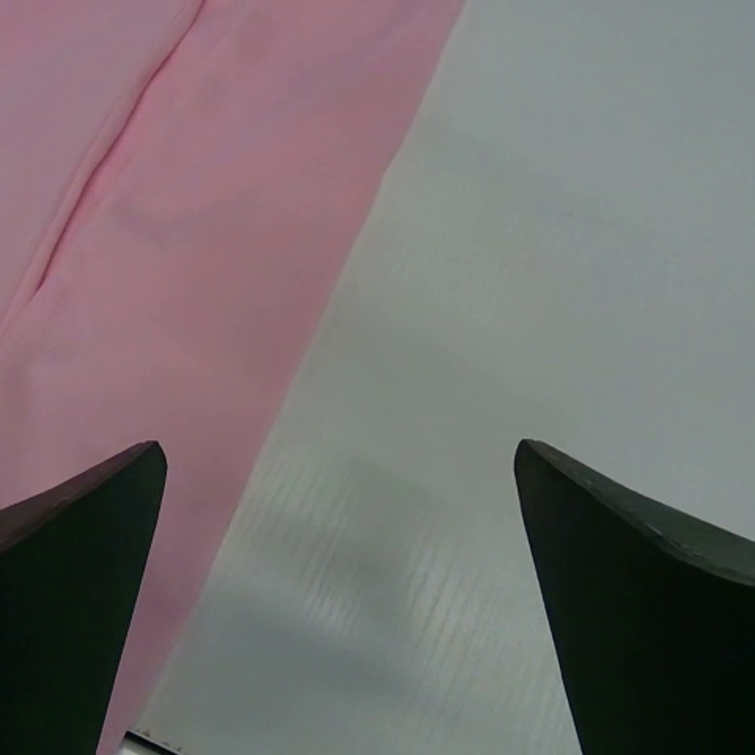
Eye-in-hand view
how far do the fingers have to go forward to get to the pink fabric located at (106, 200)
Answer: 13.4 cm
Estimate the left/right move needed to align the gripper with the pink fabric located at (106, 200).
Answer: Left by 9.5 cm
